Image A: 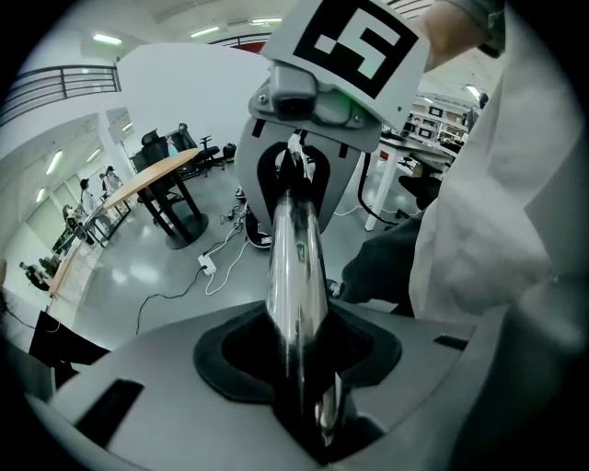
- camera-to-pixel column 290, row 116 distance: 8 centimetres.
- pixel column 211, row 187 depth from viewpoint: 212 centimetres.
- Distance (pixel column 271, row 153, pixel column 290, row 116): 4 centimetres.
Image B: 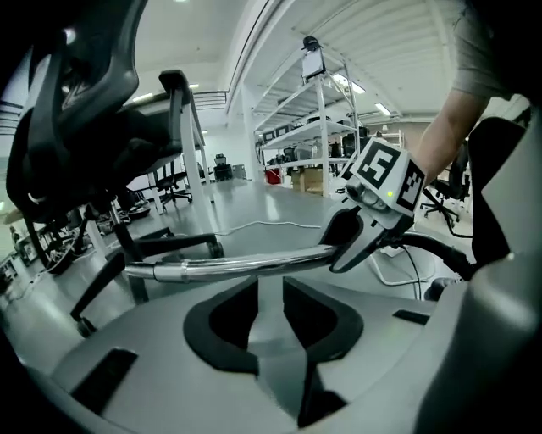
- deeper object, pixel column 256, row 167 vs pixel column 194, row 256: Pixel column 256, row 167.
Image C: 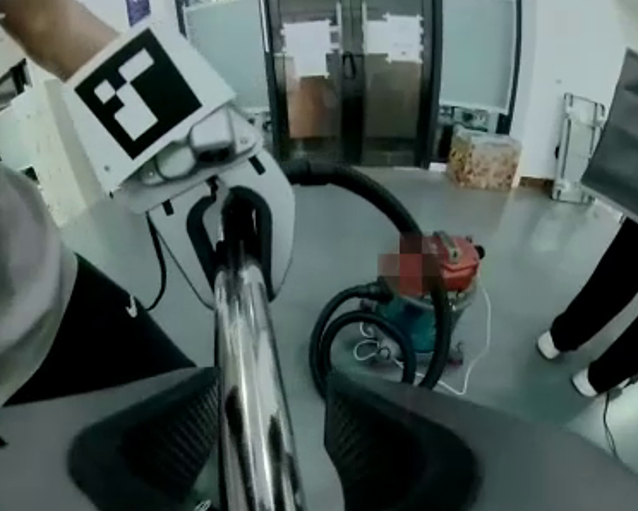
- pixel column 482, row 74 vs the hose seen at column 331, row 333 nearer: The hose seen at column 331, row 333.
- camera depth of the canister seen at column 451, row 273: 77 centimetres.
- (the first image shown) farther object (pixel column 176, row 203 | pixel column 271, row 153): Pixel column 176, row 203.
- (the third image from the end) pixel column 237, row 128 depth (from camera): 267 centimetres.
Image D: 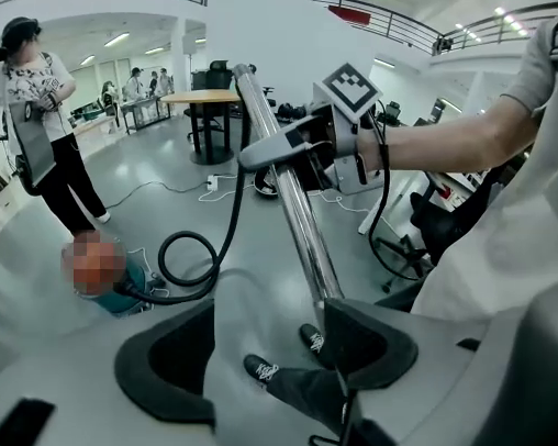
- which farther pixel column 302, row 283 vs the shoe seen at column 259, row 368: Pixel column 302, row 283.
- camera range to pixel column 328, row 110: 16 centimetres.
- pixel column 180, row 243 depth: 108 centimetres.
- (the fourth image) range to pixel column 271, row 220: 136 centimetres.
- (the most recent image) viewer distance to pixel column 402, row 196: 212 centimetres.
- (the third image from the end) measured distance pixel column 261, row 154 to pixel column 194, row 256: 261 centimetres.
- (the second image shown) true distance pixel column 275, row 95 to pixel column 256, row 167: 157 centimetres.
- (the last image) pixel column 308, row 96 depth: 317 centimetres.
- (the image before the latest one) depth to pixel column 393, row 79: 239 centimetres.
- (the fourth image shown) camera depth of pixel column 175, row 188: 146 centimetres.
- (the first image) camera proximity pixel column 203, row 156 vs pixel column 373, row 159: Pixel column 203, row 156.
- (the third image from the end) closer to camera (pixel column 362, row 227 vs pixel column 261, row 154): Pixel column 362, row 227.
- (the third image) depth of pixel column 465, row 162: 239 centimetres.
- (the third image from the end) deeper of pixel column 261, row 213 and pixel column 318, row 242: Pixel column 261, row 213.
